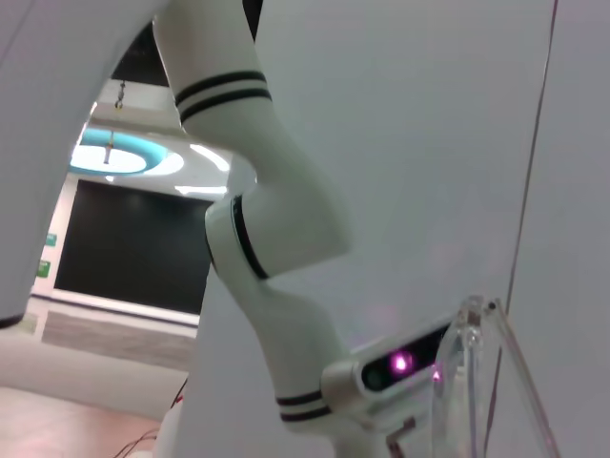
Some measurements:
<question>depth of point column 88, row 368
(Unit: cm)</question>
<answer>293.7 cm.</answer>
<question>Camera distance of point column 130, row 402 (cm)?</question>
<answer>Looks like 263.9 cm.</answer>
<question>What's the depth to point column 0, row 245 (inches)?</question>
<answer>About 10.5 in from the camera.</answer>
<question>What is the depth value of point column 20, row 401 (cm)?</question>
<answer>It's 250.3 cm away.</answer>
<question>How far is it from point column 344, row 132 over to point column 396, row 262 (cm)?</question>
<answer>About 18.2 cm apart.</answer>
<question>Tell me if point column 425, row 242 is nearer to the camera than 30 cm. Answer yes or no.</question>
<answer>no</answer>
